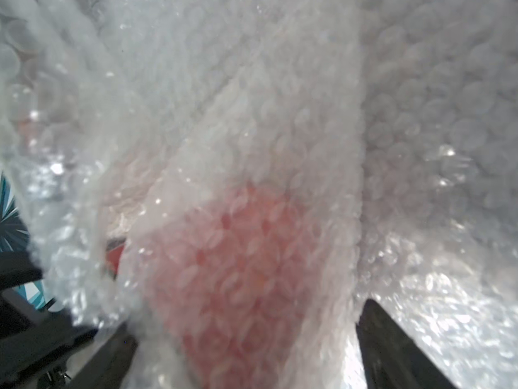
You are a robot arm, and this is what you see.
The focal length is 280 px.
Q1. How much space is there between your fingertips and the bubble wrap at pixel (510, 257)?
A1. Around 3.5 inches to the bubble wrap at pixel (510, 257).

